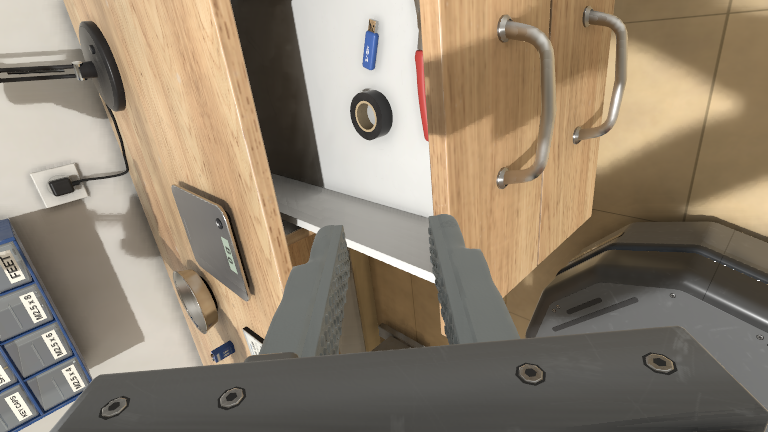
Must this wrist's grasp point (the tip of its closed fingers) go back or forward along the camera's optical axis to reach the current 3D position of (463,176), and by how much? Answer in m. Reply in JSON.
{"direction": "forward", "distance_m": 0.171}

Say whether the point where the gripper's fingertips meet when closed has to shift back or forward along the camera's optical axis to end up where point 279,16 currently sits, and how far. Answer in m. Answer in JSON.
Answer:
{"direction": "forward", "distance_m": 0.453}

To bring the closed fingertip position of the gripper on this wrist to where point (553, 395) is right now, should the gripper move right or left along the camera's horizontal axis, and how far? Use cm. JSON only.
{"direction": "right", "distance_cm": 2.5}

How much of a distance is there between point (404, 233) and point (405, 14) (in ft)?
0.83

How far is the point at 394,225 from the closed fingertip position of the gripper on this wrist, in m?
0.37

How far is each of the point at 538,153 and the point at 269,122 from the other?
0.55 metres

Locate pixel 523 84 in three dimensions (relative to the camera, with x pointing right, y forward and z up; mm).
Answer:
(127, 370, 120)

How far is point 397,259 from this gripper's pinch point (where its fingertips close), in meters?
0.29

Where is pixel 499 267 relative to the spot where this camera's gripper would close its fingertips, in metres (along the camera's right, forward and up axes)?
(0.117, 0.254, -0.043)

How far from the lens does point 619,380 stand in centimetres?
6.4

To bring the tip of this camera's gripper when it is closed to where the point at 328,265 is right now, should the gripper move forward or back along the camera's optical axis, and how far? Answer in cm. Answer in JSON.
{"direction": "back", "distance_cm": 3.2}

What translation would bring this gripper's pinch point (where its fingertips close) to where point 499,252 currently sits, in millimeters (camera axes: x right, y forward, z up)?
(115, 247, -27)

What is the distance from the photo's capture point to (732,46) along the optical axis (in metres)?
0.69

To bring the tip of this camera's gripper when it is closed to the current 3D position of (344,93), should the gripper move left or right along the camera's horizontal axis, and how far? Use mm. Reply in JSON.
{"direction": "left", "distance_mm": 58}

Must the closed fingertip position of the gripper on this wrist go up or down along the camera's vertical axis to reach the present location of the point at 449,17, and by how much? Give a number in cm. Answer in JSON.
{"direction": "up", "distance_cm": 14.7}

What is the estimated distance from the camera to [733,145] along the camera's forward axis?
736 mm

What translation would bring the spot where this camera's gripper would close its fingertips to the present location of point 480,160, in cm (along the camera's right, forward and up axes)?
(8.1, 18.4, 5.8)

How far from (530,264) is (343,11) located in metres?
0.39

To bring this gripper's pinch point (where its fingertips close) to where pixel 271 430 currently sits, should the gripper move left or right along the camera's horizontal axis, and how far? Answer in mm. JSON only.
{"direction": "left", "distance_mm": 19}

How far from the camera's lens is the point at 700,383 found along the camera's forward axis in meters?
0.06
